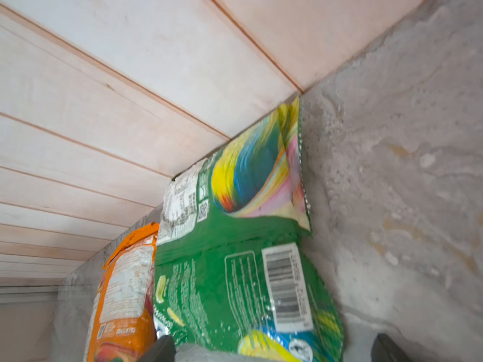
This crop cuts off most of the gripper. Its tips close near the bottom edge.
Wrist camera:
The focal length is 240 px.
Exercise: find the lateral displacement from the fingertips to the orange-backed pouch at column 121, row 336.
A: 130 mm to the left
B: 130 mm to the right
Answer: A
How close are the fingertips to the green snack pouch at column 242, row 297, distance-wise?
A: 34 mm
B: 120 mm
C: 63 mm
D: 18 mm
Answer: A
Robot self-check: advance 160 mm in gripper direction; still short of the orange-backed pouch at column 121, row 336?
A: No
B: Yes
Answer: A
